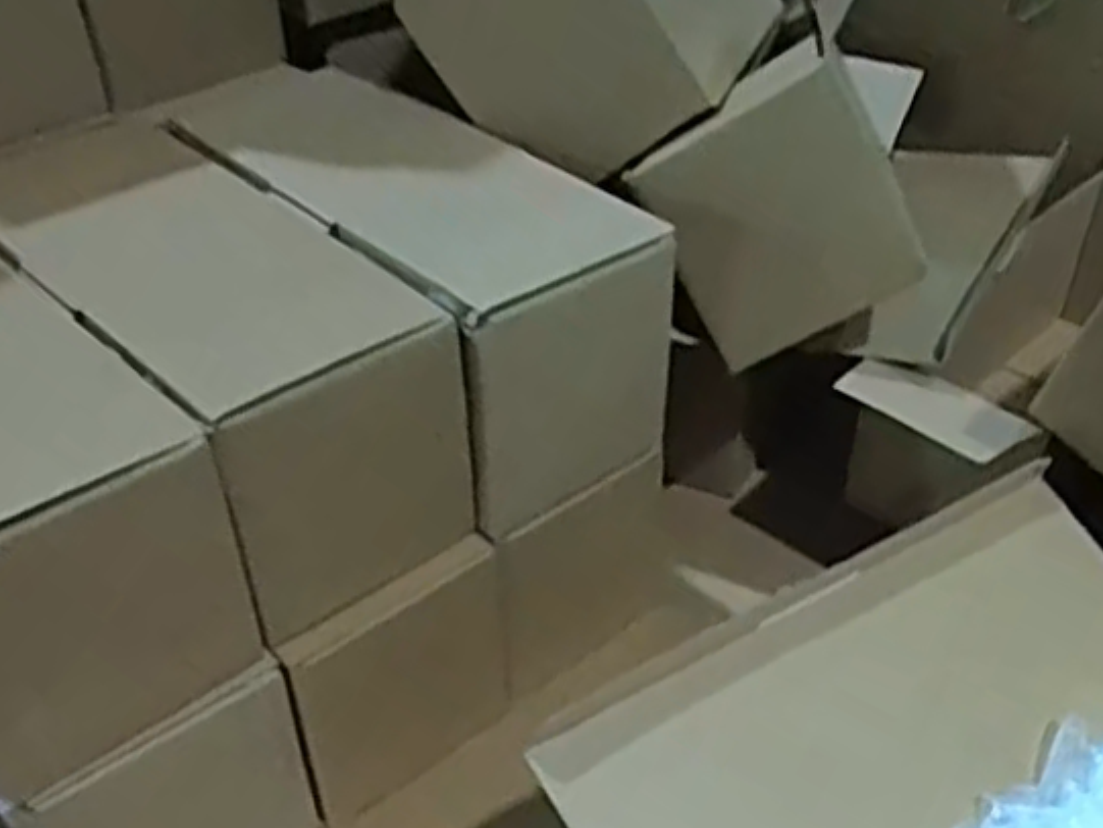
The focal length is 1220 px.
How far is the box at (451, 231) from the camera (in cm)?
50.7
